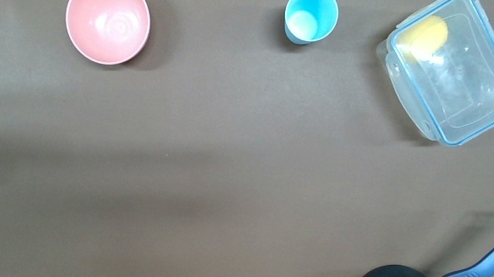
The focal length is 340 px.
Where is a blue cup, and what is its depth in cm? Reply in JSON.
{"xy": [312, 10], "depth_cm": 54.5}
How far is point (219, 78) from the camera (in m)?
0.584
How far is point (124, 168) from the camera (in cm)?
61.6
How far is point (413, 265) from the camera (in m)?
0.620
